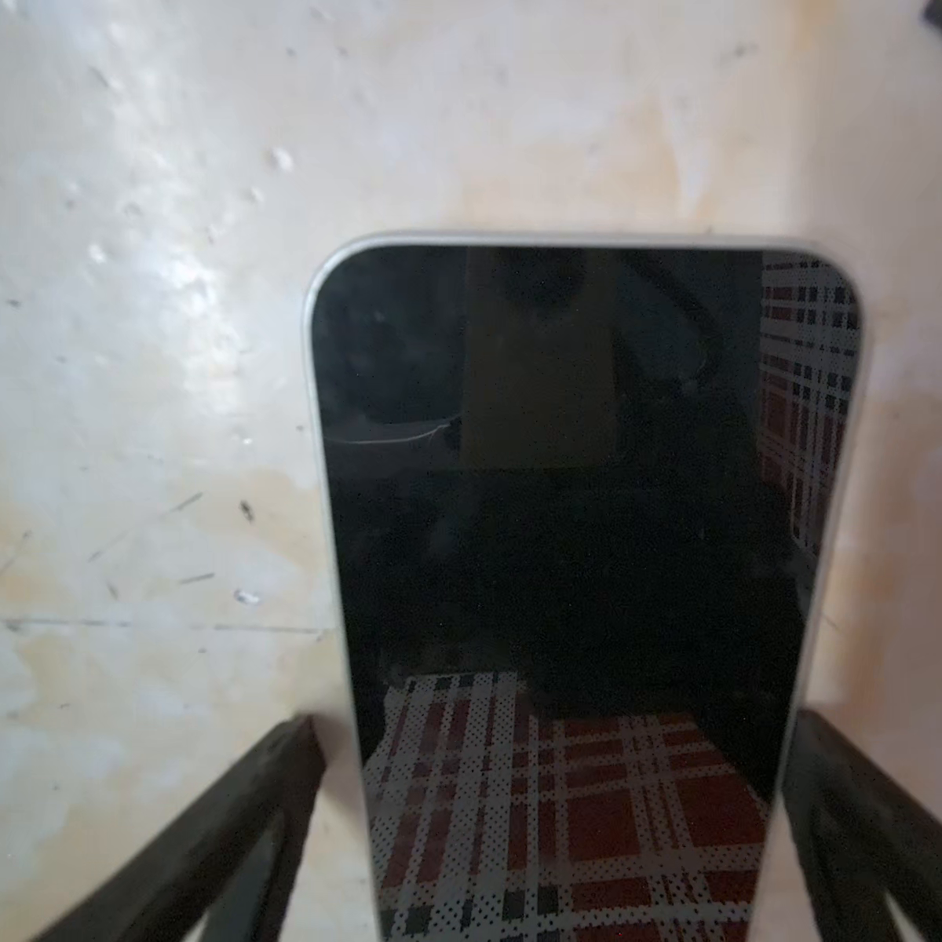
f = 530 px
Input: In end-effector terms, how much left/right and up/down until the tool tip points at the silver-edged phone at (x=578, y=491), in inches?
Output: 0.2 inches right, 1.9 inches up.
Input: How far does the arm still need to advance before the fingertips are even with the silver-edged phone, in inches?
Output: About 0.3 inches.
